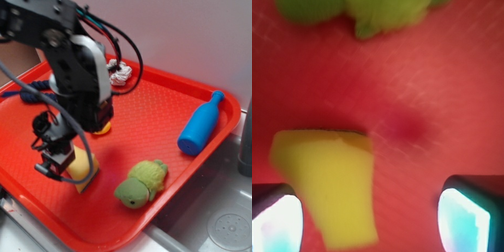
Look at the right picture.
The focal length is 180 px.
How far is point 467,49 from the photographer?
0.11 meters

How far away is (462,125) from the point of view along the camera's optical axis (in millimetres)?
118

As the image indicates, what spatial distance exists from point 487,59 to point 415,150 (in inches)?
2.80

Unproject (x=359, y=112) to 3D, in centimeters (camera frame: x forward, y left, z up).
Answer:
(10.8, 1.1, 0.8)

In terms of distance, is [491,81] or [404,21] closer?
[404,21]

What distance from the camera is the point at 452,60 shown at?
0.11m

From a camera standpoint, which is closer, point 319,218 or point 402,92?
point 319,218

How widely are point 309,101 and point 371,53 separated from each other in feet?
0.15

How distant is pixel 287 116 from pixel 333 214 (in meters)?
0.06

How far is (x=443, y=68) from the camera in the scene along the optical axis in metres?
0.11

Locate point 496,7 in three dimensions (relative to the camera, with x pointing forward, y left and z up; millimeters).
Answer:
(104, -72, 71)

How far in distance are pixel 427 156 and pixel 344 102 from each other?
6.3 centimetres

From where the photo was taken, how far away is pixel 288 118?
0.337 ft

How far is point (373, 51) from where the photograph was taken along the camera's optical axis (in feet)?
0.33

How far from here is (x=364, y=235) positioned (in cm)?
8.7

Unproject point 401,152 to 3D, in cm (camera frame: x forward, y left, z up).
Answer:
(11.7, -1.5, -1.7)

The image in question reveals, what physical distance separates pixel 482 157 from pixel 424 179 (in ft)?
0.14

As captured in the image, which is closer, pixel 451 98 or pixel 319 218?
pixel 319 218

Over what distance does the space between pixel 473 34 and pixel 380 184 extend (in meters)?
0.11

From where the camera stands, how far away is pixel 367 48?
0.10 meters

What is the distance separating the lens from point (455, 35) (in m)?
0.10
